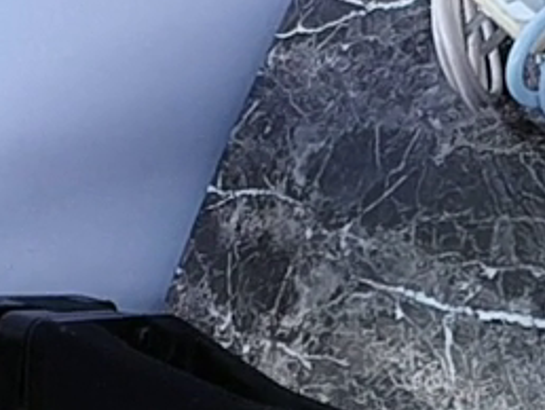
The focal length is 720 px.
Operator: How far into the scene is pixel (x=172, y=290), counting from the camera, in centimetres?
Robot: 70.2 cm.
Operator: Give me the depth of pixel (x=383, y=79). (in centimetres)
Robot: Maybe 53.6 cm.
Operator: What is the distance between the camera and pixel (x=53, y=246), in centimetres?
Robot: The depth is 67.1 cm.
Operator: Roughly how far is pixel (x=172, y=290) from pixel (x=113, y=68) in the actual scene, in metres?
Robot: Around 0.220 m.
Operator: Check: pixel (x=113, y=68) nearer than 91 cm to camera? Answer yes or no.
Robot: Yes.
